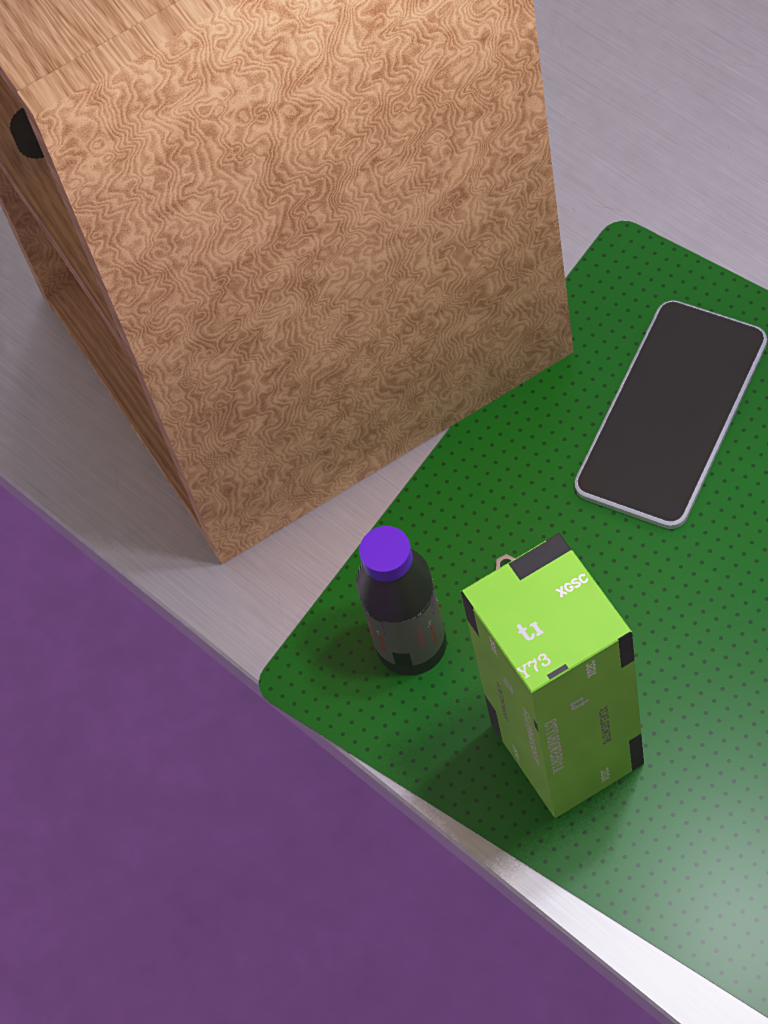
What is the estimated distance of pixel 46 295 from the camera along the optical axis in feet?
5.516

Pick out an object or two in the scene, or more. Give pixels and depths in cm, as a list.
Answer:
- phone (671, 414): 158.8 cm
- box (556, 673): 131.2 cm

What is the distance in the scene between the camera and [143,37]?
3.868 ft

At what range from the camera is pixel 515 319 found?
1.556 m

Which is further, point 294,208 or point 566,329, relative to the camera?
point 566,329

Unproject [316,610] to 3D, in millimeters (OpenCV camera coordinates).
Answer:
(-43, 63, 1564)

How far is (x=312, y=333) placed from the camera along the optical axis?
56.71 inches

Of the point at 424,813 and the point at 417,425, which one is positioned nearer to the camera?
the point at 424,813

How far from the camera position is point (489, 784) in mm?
1494

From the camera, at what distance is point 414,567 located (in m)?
1.444

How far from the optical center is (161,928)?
88.09 inches

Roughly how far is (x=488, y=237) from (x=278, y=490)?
0.721 feet

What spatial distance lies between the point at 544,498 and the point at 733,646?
0.526ft

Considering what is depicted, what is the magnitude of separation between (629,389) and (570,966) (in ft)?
2.458

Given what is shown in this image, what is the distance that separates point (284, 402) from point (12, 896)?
942 millimetres

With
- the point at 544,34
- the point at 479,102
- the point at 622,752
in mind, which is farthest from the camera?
the point at 544,34

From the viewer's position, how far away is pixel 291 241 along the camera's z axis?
1358 millimetres

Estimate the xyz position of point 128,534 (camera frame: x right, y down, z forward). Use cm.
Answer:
(-16.9, 1.5, 161.0)
